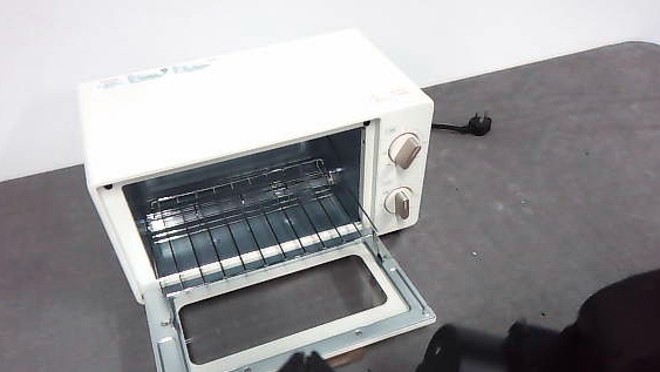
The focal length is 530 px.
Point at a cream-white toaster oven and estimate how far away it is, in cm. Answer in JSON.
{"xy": [256, 110], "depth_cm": 56.5}
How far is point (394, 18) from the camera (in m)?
0.88
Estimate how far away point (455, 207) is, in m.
0.75
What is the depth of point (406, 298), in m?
0.58
